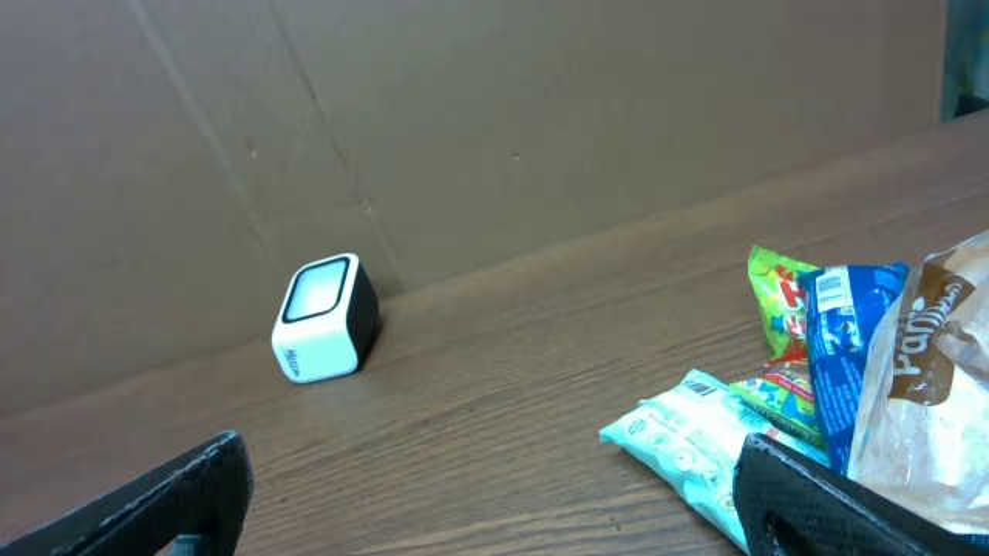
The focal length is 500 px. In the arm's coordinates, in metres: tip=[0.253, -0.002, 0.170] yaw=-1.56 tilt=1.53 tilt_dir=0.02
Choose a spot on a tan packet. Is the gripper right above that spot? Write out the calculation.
Tan packet: pixel (918, 462)
Going straight down, the gripper lands: below the picture
Gap right in the picture ≈ 0.113 m
Gap up in the picture ≈ 0.047 m
Picture right, in the arm's axes = (cos(yaw), sin(yaw)) = (cos(-1.56), sin(-1.56)) = (0.011, -1.000)
Picture up, in the arm's axes = (-sin(yaw), cos(yaw)) = (1.000, 0.011)
Move = gap right · picture right + gap up · picture up = 0.113 · (0.011, -1.000) + 0.047 · (1.000, 0.011) = (0.048, -0.112) m
New position = tip + move = (0.253, -0.002) + (0.048, -0.112) = (0.301, -0.114) m
Length of the move = √(0.048² + (-0.112)²) = 0.122 m
Lined up (within 0.02 m)? 0.122 ≥ 0.02, so no
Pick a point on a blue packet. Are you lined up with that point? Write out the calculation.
Blue packet: pixel (853, 291)
Going straight down, the gripper lands: below the picture
Gap right in the picture ≈ 0.172 m
Gap up in the picture ≈ 0.177 m
Picture right, in the arm's axes = (cos(yaw), sin(yaw)) = (cos(-1.56), sin(-1.56)) = (0.011, -1.000)
Picture up, in the arm's axes = (-sin(yaw), cos(yaw)) = (1.000, 0.011)
Move = gap right · picture right + gap up · picture up = 0.172 · (0.011, -1.000) + 0.177 · (1.000, 0.011) = (0.179, -0.170) m
New position = tip + move = (0.253, -0.002) + (0.179, -0.170) = (0.432, -0.172) m
Length of the move = √(0.179² + (-0.170)²) = 0.247 m
Lined up (within 0.02 m)? 0.247 ≥ 0.02, so no
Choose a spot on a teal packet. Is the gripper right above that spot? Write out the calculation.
Teal packet: pixel (685, 431)
Going straight down, the gripper lands: below the picture
Gap right in the picture ≈ 0.058 m
Gap up in the picture ≈ 0.134 m
Picture right, in the arm's axes = (cos(yaw), sin(yaw)) = (cos(-1.56), sin(-1.56)) = (0.011, -1.000)
Picture up, in the arm's axes = (-sin(yaw), cos(yaw)) = (1.000, 0.011)
Move = gap right · picture right + gap up · picture up = 0.058 · (0.011, -1.000) + 0.134 · (1.000, 0.011) = (0.135, -0.057) m
New position = tip + move = (0.253, -0.002) + (0.135, -0.057) = (0.388, -0.059) m
Length of the move = √(0.135² + (-0.057)²) = 0.147 m
Lined up (within 0.02 m)? 0.147 ≥ 0.02, so no
